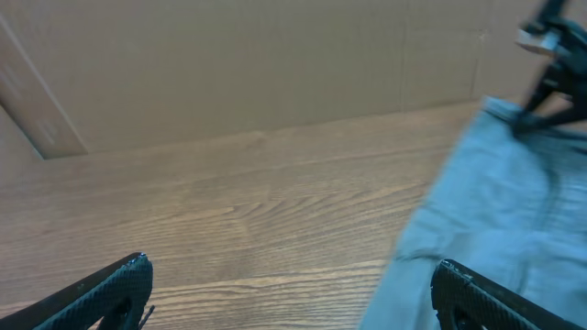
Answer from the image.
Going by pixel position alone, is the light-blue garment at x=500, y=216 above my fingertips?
Yes.
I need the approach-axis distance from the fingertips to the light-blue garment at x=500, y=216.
Approximately 184 mm.
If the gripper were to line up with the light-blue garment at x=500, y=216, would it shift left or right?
Hmm, right.
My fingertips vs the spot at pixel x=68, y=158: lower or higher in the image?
The fingertips are lower in the image.
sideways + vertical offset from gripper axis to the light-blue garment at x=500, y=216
Go 215 mm right and 111 mm down.
